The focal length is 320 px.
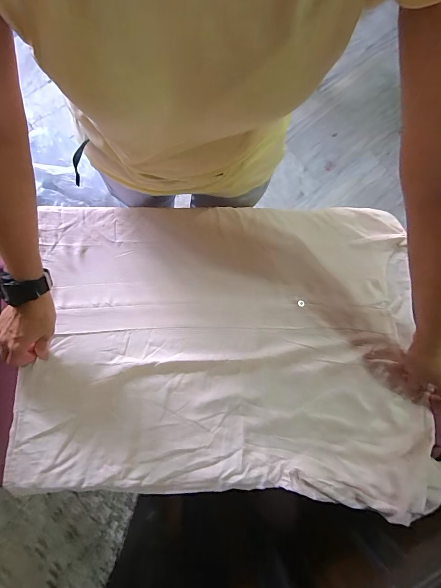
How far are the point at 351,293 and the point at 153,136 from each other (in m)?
0.437

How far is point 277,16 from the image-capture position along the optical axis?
207mm

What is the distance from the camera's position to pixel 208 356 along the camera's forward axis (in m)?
0.536

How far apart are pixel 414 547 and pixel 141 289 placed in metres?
0.525

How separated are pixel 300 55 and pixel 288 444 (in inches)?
20.31

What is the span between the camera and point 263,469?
52.2 cm

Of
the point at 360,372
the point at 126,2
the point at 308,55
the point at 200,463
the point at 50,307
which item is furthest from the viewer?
the point at 360,372

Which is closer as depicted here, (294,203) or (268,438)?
(268,438)

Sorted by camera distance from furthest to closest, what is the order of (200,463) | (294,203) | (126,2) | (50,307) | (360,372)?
(294,203), (360,372), (200,463), (50,307), (126,2)

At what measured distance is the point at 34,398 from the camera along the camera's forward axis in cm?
49.2

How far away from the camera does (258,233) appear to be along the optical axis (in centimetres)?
58.2

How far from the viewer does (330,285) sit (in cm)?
58.6

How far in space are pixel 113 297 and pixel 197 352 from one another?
0.174 meters

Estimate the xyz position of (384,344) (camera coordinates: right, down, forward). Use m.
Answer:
(0.272, 0.082, 0.579)

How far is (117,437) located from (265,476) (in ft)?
0.780

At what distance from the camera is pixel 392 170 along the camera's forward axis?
4.683ft

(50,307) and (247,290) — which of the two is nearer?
(50,307)

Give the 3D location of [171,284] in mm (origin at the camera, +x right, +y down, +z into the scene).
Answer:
(-89, -18, 551)

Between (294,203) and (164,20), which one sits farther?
(294,203)

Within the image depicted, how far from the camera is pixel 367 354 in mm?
574

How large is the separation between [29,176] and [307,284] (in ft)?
1.527

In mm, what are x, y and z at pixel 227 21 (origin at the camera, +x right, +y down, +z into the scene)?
(4, -188, 206)

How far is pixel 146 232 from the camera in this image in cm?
55.8
